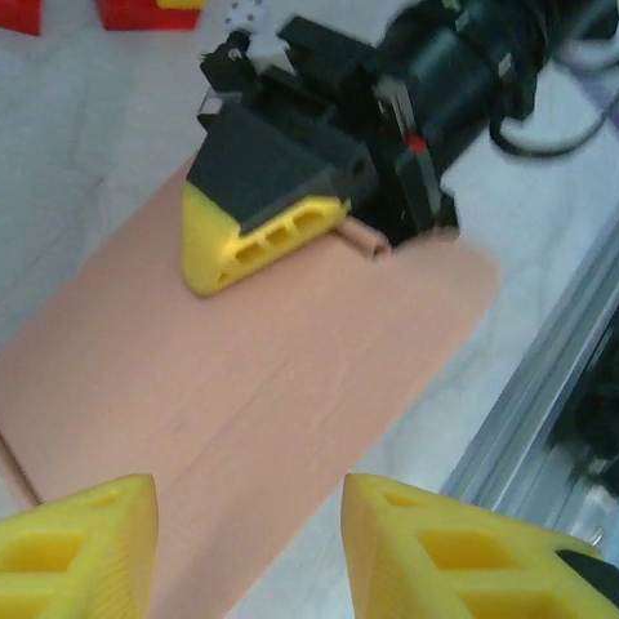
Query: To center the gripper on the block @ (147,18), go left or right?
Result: left
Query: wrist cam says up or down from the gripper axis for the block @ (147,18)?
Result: up
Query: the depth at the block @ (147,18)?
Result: approximately 0.321 metres
